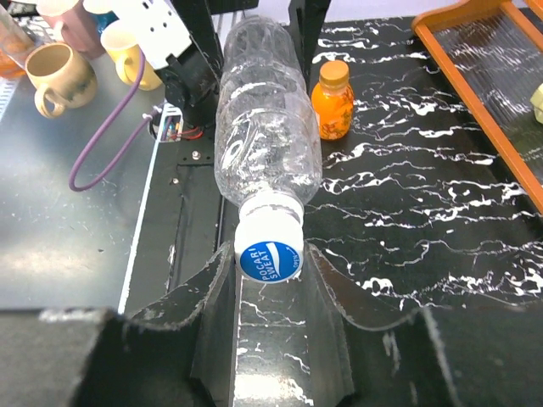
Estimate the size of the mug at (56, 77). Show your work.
Actual span ~ 9.6 cm
Edges: (36, 87), (89, 64)
Span in pixels = sqrt((89 - 36)**2 + (87 - 64)**2) = 58 px
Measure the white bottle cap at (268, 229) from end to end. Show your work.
Actual span ~ 4.0 cm
Edges: (268, 192), (268, 282)
Span in pixels = 282 - 192 = 90 px
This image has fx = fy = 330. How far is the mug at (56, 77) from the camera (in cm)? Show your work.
Distance from the camera = focal length * actual span / span in pixels = 330 * 9.6 / 58 = 54.6 cm
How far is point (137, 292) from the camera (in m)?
0.467
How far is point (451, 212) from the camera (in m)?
0.473
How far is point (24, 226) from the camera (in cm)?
53.6
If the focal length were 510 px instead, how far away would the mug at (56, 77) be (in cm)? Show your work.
Distance from the camera = focal length * actual span / span in pixels = 510 * 9.6 / 58 = 84.4 cm
